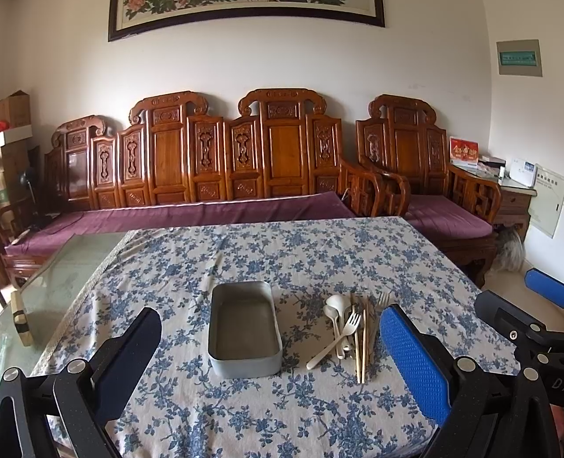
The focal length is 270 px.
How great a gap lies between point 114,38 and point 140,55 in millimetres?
266

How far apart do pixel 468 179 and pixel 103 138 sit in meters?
2.354

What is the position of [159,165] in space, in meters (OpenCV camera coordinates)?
(-0.739, -0.393, 1.498)

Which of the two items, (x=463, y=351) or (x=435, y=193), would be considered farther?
(x=435, y=193)

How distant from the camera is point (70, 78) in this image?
124.1 cm

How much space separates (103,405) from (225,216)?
1.301 metres

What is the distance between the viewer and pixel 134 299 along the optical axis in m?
0.573

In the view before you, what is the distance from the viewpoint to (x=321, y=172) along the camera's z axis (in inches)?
62.55

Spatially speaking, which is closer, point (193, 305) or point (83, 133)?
point (193, 305)

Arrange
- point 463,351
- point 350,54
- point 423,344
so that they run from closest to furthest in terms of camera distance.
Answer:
point 423,344 → point 463,351 → point 350,54

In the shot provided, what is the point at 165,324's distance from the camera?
1.674 ft

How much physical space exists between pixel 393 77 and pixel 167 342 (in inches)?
73.55

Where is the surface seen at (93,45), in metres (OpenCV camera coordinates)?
(-1.264, -1.267, 1.180)

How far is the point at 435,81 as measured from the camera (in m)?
1.494

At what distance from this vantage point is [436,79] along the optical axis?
1.487 meters

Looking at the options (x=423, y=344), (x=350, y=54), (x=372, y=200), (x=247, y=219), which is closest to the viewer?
(x=423, y=344)

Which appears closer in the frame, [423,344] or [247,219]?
[423,344]

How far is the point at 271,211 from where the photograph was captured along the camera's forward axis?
137.4 centimetres

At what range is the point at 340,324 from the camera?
0.516m

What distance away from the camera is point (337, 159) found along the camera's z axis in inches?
62.07

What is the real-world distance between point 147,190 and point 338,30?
1574mm

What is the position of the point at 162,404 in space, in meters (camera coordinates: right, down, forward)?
(-0.189, 0.282, 0.336)

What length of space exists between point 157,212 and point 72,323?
1011mm
